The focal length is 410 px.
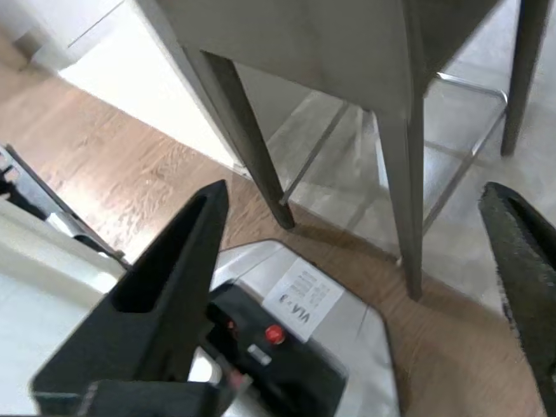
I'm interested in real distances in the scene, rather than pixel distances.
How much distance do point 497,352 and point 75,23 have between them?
1.765 m

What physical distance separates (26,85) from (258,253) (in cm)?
150.4

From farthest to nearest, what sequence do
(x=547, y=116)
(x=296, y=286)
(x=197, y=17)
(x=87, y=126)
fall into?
(x=87, y=126) > (x=547, y=116) > (x=296, y=286) > (x=197, y=17)

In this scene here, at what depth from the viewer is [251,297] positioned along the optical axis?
25.86 inches

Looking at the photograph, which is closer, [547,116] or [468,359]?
[468,359]

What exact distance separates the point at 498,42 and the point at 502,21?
95 mm

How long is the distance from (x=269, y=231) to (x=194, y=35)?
1.814 feet

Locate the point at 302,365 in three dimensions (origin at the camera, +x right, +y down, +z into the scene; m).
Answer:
(0.035, 0.219, 0.572)

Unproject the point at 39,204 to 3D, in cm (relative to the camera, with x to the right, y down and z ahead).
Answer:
(-28.6, -0.5, 53.1)

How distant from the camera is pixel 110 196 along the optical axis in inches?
49.30

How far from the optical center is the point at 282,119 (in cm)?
117.0

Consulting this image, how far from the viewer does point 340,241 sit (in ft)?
3.062

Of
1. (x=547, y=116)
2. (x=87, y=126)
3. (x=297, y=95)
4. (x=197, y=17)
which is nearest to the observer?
(x=197, y=17)

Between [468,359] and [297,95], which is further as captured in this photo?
[297,95]

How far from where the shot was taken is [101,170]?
1320 mm

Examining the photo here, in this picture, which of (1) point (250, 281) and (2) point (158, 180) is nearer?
(1) point (250, 281)

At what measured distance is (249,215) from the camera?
1.054 metres

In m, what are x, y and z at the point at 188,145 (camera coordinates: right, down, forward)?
(-0.260, -0.185, 1.250)

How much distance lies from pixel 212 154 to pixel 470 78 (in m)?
0.739

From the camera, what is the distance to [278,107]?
1136mm

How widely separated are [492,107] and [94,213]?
1121 millimetres

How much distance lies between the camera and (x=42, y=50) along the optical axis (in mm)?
1799

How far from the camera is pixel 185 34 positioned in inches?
21.93
